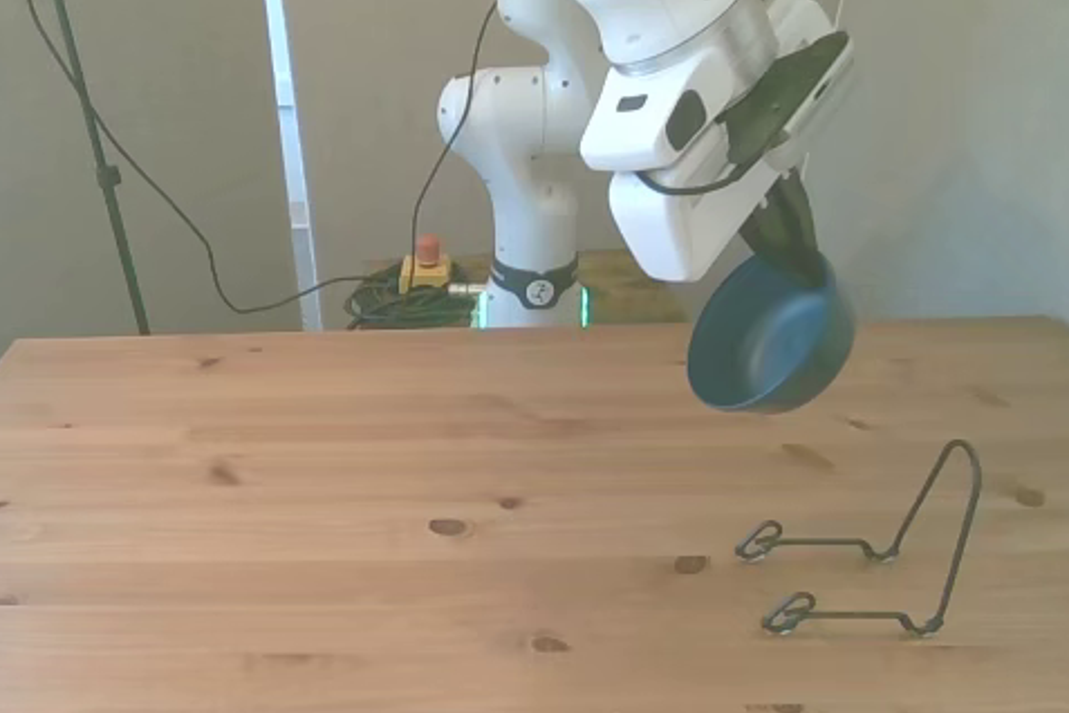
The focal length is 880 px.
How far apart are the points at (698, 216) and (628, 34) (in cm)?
11.2
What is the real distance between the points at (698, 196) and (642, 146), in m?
0.06
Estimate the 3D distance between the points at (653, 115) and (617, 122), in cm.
2.6
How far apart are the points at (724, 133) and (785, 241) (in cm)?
9.7
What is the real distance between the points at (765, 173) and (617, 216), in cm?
10.1
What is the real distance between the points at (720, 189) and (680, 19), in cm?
10.6
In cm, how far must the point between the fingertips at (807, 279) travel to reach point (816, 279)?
1.2
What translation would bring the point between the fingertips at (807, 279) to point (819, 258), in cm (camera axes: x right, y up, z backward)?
0.1, 1.2, 1.5
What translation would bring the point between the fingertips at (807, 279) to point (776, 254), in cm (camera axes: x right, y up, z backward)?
-3.2, 1.4, 2.4
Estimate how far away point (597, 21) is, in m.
0.50
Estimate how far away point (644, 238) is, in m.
0.53
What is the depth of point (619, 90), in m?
0.52
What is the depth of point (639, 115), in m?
0.50
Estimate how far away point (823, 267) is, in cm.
60.7
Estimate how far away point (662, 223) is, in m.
0.51
